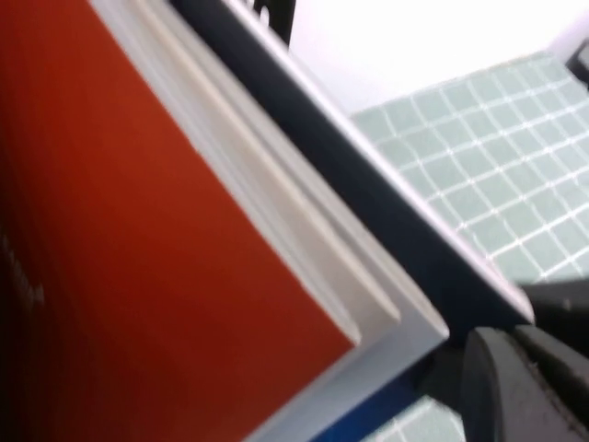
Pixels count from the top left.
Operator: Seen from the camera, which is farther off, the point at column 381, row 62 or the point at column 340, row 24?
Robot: That's the point at column 381, row 62.
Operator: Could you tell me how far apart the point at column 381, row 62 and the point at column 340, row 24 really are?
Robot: 11.1 centimeters or so.
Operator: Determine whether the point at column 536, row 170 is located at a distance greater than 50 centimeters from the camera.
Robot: Yep
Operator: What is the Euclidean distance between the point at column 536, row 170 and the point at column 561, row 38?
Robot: It comes to 26.6 centimeters.
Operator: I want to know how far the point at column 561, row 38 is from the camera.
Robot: The camera is 83.4 centimeters from the point at column 561, row 38.
